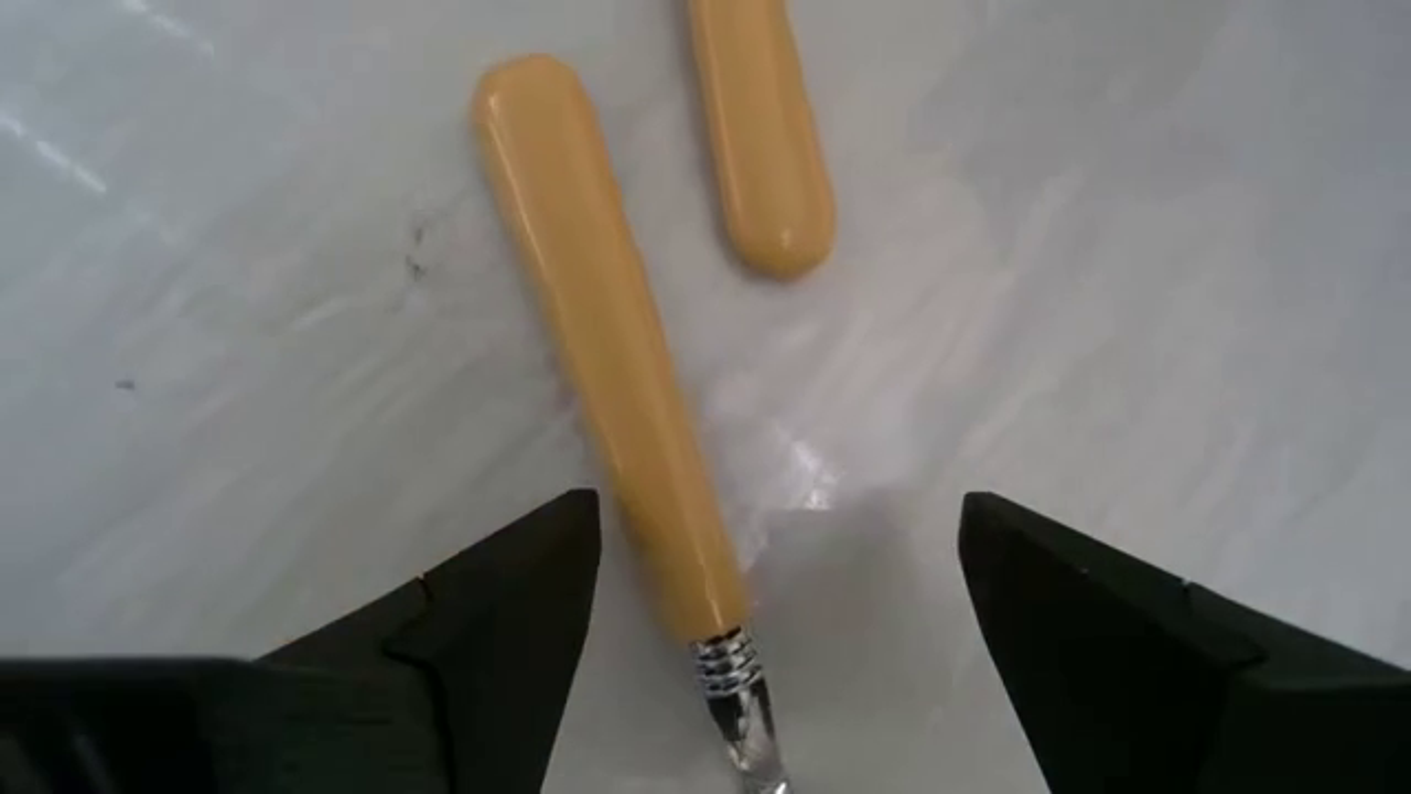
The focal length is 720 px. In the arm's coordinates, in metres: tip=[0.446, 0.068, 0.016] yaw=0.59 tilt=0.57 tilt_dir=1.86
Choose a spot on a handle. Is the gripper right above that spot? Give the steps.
Handle: pixel (532, 109)
Where the gripper would land: (753, 523)
Offset right in the picture: about -0.040 m
Offset up in the picture: about 0.064 m
Picture right, in the arm's axes = (cos(yaw), sin(yaw)) = (cos(0.59), sin(0.59)) = (0.831, 0.556)
Picture up, in the arm's axes = (-sin(yaw), cos(yaw)) = (-0.556, 0.831)
Move = offset right * picture right + offset up * picture up = -0.040 * (0.831, 0.556) + 0.064 * (-0.556, 0.831) = (-0.069, 0.031) m
Target = tip + move = (0.446, 0.068) + (-0.069, 0.031) = (0.377, 0.099) m
Length of the move = sqrt((-0.069)^2 + 0.031^2) = 0.076 m
Lined up (within 0.02 m)? 0.076 >= 0.02, so no
